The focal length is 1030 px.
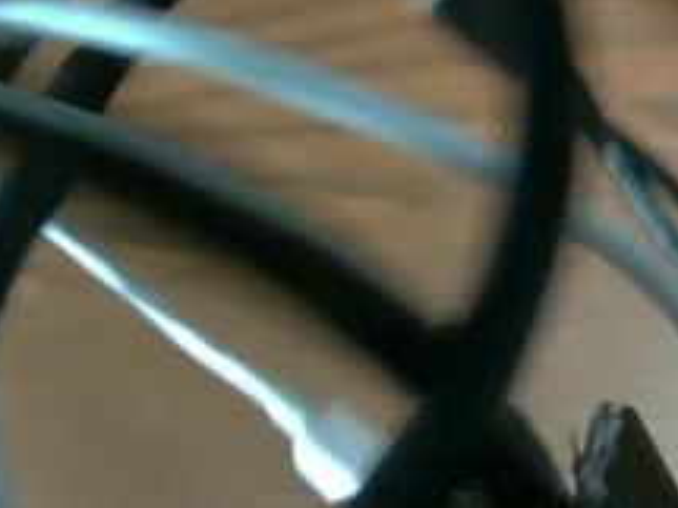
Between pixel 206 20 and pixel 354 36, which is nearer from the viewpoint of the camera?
pixel 354 36

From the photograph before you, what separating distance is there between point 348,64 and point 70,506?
0.220 meters

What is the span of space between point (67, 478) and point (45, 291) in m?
0.072

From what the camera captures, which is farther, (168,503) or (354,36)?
(168,503)

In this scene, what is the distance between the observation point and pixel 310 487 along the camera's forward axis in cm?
33.2

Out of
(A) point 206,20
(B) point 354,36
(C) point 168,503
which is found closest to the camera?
(B) point 354,36

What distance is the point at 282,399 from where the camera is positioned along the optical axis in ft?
1.092

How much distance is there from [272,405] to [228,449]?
0.028m

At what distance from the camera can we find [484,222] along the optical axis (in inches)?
10.63

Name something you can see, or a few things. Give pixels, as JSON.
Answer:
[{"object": "black cable", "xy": [537, 127]}]

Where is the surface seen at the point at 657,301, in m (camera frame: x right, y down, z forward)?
(0.077, 0.012, 0.241)

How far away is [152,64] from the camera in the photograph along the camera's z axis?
34.0cm

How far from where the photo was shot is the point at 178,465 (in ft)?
1.222

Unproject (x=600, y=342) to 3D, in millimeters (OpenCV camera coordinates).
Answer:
(66, 22, 253)

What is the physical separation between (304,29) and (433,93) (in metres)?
0.049

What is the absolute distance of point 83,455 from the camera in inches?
16.04

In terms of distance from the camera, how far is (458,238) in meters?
0.276

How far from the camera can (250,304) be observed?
33.4 centimetres
